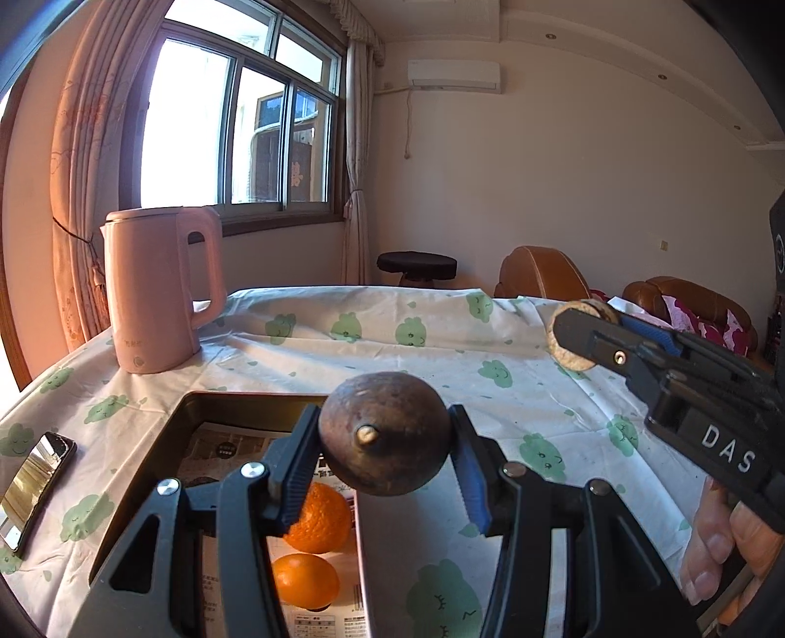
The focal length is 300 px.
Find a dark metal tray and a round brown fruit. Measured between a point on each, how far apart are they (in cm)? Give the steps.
Dark metal tray: pixel (162, 441), depth ≈ 16.9 cm
Round brown fruit: pixel (385, 434), depth ≈ 8.8 cm
Difference in the image plane ≈ 17.3 cm
Depth difference = 16.9 - 8.8 = 8.1 cm
Total distance = √(difference in the image plane² + depth difference²) = √(17.3² + 8.1²) = 19.1 cm
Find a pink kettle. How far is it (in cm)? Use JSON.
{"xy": [157, 290], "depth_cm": 29.8}
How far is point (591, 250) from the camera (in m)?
2.060
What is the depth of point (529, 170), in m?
1.998
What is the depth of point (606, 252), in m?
2.015
